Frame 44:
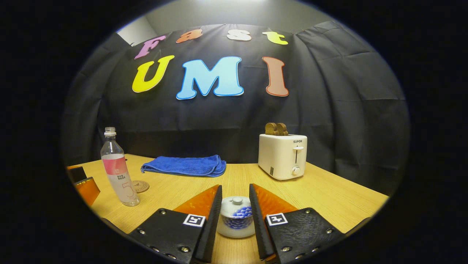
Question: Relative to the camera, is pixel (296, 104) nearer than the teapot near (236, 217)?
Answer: No.

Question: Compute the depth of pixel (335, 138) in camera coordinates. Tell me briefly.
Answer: Around 0.466 metres.

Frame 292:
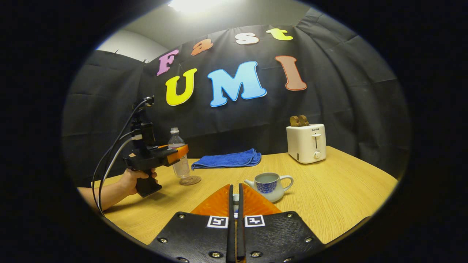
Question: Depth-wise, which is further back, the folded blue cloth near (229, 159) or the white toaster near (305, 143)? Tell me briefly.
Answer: The folded blue cloth is the more distant one.

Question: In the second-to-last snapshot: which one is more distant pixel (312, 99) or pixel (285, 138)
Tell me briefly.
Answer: Pixel (312, 99) is the more distant one.

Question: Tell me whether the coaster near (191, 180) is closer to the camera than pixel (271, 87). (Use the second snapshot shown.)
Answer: Yes.

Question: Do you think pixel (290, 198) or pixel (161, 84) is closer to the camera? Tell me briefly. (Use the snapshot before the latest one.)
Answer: Pixel (290, 198), it seems.

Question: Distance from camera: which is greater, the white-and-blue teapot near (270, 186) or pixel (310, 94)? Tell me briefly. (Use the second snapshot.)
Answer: My answer is pixel (310, 94).

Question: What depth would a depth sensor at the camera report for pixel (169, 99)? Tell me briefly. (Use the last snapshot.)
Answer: About 0.753 metres.

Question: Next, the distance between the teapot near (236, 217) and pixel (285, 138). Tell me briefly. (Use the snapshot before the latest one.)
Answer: 0.285 metres

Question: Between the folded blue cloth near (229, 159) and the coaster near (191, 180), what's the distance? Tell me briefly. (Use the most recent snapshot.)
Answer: roughly 0.234 metres

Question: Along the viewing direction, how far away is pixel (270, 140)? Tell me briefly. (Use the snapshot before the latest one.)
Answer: Around 0.387 metres.

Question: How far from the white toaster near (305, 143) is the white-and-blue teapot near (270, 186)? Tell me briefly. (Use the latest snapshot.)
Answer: About 0.257 metres apart.

